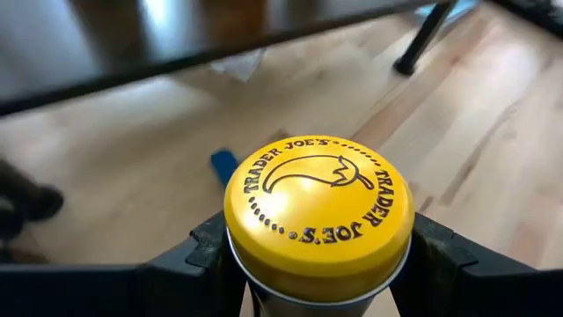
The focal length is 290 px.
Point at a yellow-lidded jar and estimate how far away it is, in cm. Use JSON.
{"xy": [318, 211], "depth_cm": 6.9}
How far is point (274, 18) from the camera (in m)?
0.204
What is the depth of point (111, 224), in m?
0.220
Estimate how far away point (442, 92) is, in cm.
36.4
